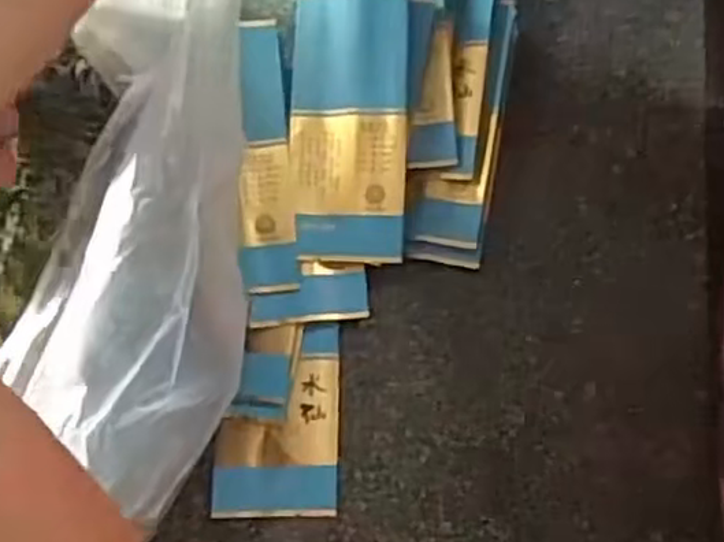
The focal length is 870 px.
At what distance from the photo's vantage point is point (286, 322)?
1.310 feet

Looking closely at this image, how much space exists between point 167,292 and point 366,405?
0.164 metres

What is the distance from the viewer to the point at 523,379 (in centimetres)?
39.3

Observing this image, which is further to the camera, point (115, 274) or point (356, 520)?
point (356, 520)

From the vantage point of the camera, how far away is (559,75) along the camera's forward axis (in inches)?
16.94

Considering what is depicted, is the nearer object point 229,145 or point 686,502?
point 229,145

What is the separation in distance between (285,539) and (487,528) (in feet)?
0.289

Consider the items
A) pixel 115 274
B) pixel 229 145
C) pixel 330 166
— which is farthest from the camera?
pixel 330 166

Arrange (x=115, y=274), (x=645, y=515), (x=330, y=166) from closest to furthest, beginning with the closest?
(x=115, y=274)
(x=645, y=515)
(x=330, y=166)

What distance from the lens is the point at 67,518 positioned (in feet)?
0.595

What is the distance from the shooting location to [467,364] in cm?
39.8

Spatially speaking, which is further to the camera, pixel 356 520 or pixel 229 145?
pixel 356 520

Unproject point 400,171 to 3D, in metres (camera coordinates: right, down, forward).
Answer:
(0.018, -0.046, 0.401)

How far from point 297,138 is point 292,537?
18.0 centimetres

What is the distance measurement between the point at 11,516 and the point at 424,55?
30.7 cm

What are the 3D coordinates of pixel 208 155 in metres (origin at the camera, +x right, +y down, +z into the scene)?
(-0.046, -0.035, 0.267)

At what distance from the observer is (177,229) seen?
9.96 inches

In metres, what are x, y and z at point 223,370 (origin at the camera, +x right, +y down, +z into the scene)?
(-0.045, 0.033, 0.292)

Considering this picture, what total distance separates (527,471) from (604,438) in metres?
0.037

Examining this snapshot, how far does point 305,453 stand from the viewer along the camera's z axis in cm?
38.9

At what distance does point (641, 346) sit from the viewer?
1.283 feet

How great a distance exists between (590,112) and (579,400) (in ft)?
0.464

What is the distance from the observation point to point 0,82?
26.0cm
